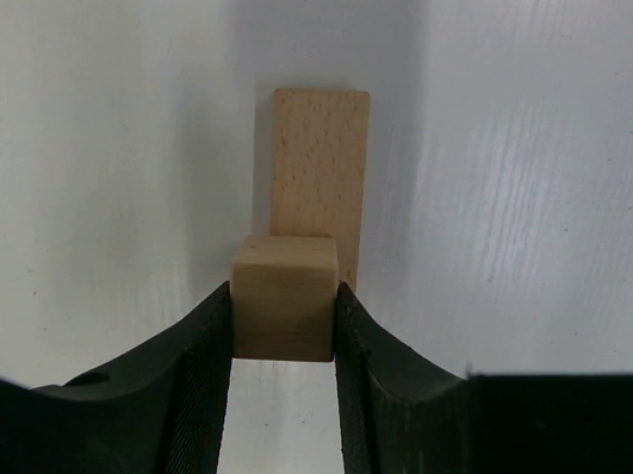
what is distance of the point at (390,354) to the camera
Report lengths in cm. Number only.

9.1

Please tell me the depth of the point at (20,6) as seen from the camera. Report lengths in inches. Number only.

5.7

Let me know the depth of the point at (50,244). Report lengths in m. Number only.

0.167

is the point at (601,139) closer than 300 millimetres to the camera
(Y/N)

Y

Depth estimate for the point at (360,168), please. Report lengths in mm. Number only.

150

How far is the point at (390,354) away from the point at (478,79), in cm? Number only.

10.8

